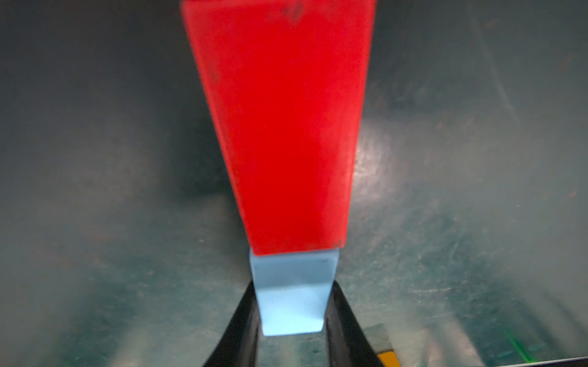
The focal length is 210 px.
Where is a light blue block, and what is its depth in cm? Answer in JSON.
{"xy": [291, 305], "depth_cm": 8.4}
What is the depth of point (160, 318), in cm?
10.4
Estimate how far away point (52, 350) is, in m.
0.116
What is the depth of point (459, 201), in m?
0.071
